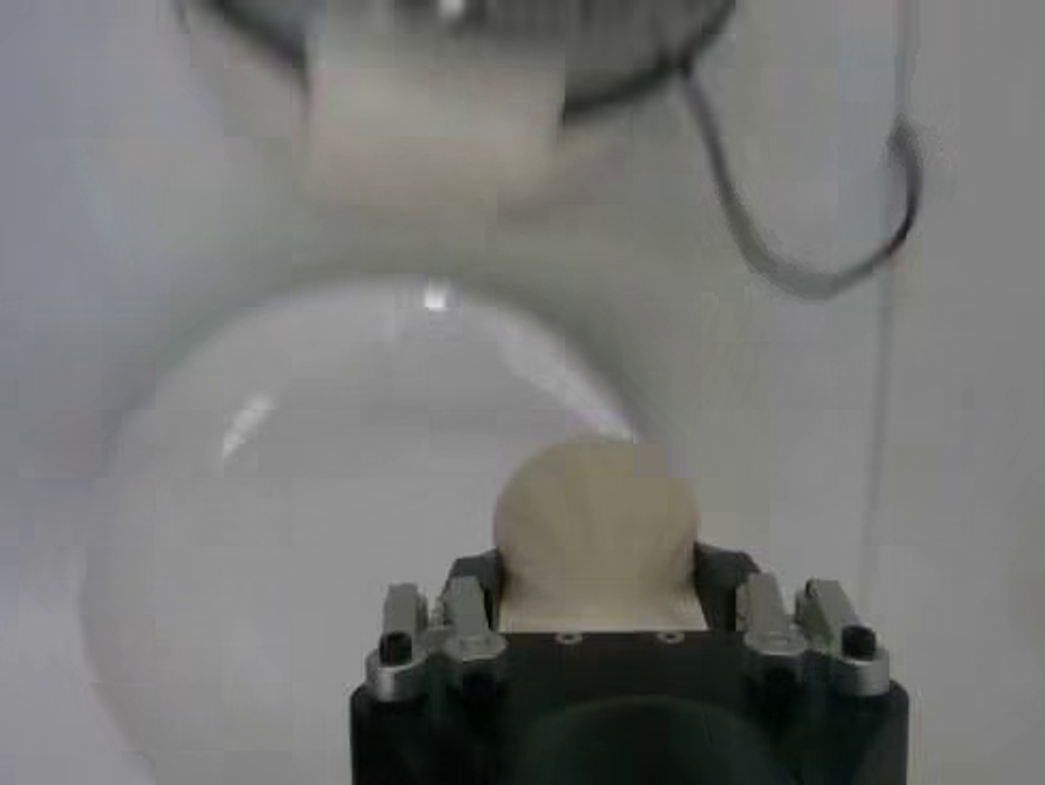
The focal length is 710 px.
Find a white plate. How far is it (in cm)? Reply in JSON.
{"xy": [269, 513], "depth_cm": 38.8}
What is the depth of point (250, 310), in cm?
39.3
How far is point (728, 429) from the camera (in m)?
0.48
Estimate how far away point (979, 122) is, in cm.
55.2
